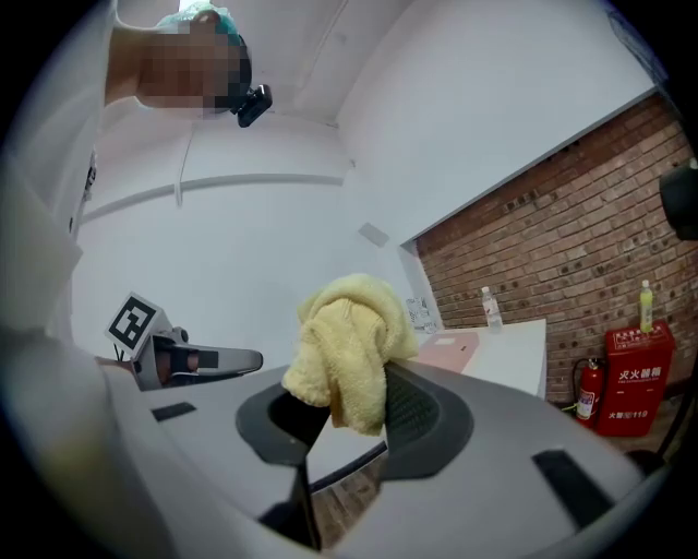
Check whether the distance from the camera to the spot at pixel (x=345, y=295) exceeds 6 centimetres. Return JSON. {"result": true}
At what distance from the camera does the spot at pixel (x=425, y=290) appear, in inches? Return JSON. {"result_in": 48.0}
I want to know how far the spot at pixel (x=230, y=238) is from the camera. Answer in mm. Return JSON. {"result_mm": 848}
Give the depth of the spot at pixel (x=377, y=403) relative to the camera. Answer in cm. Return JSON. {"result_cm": 8.2}
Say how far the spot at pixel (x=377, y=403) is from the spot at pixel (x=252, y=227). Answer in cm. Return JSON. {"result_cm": 113.2}
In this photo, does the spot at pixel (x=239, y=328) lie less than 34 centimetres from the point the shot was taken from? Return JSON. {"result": false}
